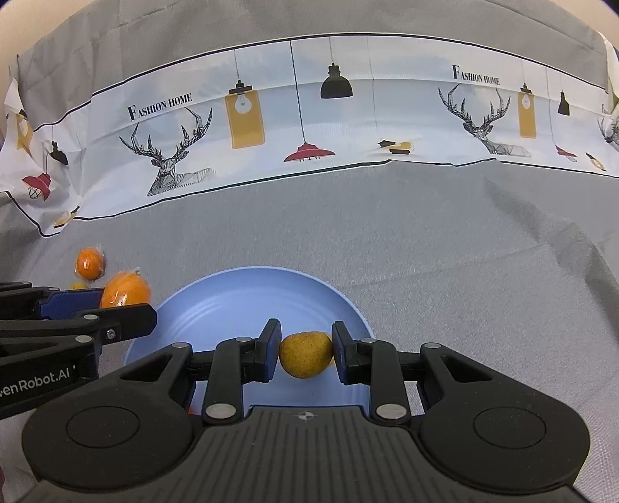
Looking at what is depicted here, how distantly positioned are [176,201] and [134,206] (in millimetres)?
87

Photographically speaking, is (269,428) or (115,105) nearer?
(269,428)

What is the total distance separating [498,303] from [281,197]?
0.931 feet

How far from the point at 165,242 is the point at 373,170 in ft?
0.977

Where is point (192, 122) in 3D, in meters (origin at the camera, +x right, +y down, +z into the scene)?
(-0.213, -0.252, 0.460)

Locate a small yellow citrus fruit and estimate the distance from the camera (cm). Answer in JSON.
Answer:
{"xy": [306, 354], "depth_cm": 12.4}

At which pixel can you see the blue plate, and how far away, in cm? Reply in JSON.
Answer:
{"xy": [240, 298], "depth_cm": 25.1}

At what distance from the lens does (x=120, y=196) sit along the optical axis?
0.429 meters

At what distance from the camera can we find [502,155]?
430 millimetres

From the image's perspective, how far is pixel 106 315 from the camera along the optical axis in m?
0.119

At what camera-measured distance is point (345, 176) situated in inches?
15.32

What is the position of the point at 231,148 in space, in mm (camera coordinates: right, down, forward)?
(-135, -198, 480)

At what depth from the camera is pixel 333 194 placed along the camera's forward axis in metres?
0.363

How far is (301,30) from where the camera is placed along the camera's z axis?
0.385 meters

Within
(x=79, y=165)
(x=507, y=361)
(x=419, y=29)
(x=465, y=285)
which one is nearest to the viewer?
(x=507, y=361)

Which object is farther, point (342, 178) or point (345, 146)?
point (345, 146)

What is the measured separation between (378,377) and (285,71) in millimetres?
508

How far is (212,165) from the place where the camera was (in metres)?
0.457

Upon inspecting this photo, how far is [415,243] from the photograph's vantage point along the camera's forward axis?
0.291 meters
